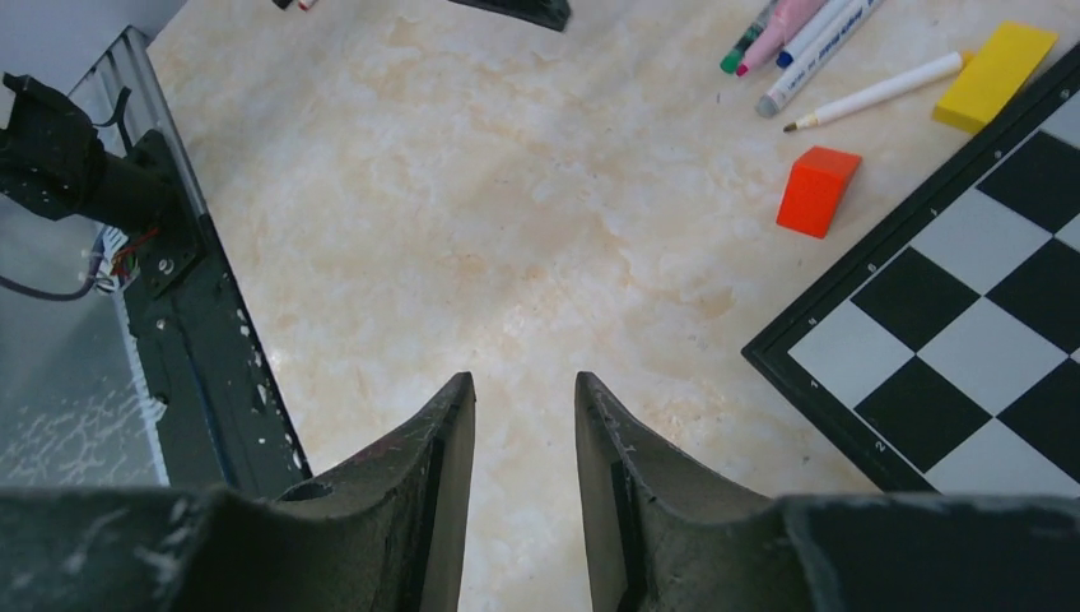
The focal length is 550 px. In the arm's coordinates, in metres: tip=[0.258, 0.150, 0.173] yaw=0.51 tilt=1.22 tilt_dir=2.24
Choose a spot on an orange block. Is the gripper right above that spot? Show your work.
Orange block: at (823, 171)
Spot straight below the gripper: (651, 437)
Gap right in the picture ≈ 0.098 m
Gap up in the picture ≈ 0.120 m
Picture right, in the arm's axes = (cos(yaw), sin(yaw)) = (cos(0.51), sin(0.51)) = (0.873, 0.488)
Picture up, in the arm's axes = (-sin(yaw), cos(yaw)) = (-0.488, 0.873)
Move = gap right × picture right + gap up × picture up = 0.098 × (0.873, 0.488) + 0.120 × (-0.488, 0.873) = (0.027, 0.153) m
Target = tip + move = (0.258, 0.150) + (0.027, 0.153) = (0.285, 0.303) m
Distance to move = √(0.027² + 0.153²) = 0.155 m
Lined up (within 0.02 m)? 0.155 ≥ 0.02, so no
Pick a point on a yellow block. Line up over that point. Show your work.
Yellow block: at (1006, 60)
Spot straight below the gripper: (651, 437)
Gap right in the picture ≈ 0.183 m
Gap up in the picture ≈ 0.165 m
Picture right, in the arm's axes = (cos(yaw), sin(yaw)) = (cos(0.51), sin(0.51)) = (0.873, 0.488)
Picture up, in the arm's axes = (-sin(yaw), cos(yaw)) = (-0.488, 0.873)
Move = gap right × picture right + gap up × picture up = 0.183 × (0.873, 0.488) + 0.165 × (-0.488, 0.873) = (0.079, 0.233) m
Target = tip + move = (0.258, 0.150) + (0.079, 0.233) = (0.337, 0.383) m
Distance to move = √(0.079² + 0.233²) = 0.246 m
Lined up to begin with (within 0.02 m)? 0.246 ≥ 0.02, so no
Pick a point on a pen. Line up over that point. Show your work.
Pen: at (808, 64)
Spot straight below the gripper: (651, 437)
Gap right in the picture ≈ 0.101 m
Gap up in the picture ≈ 0.193 m
Picture right, in the arm's axes = (cos(yaw), sin(yaw)) = (cos(0.51), sin(0.51)) = (0.873, 0.488)
Picture up, in the arm's axes = (-sin(yaw), cos(yaw)) = (-0.488, 0.873)
Move = gap right × picture right + gap up × picture up = 0.101 × (0.873, 0.488) + 0.193 × (-0.488, 0.873) = (-0.006, 0.218) m
Target = tip + move = (0.258, 0.150) + (-0.006, 0.218) = (0.252, 0.368) m
Distance to move = √((-0.006)² + 0.218²) = 0.218 m
Lined up to begin with (within 0.02 m)? 0.218 ≥ 0.02, so no
